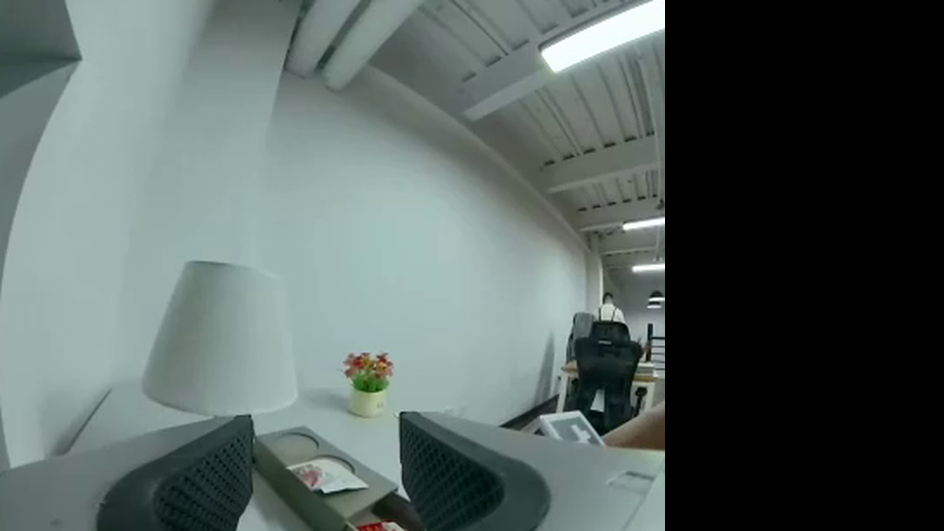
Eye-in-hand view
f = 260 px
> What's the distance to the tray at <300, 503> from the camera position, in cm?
29 centimetres.
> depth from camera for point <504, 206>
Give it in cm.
223 centimetres.
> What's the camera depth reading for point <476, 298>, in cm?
187 centimetres.
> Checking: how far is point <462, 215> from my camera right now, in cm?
187 centimetres.
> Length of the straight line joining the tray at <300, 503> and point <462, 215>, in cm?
203 centimetres.
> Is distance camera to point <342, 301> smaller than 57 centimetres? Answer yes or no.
No.
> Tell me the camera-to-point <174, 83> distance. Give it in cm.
77 centimetres.
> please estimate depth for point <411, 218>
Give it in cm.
160 centimetres.
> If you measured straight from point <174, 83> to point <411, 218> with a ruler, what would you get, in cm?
141 centimetres.
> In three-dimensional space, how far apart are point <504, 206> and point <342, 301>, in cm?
199 centimetres.
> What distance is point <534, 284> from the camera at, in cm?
244 centimetres.
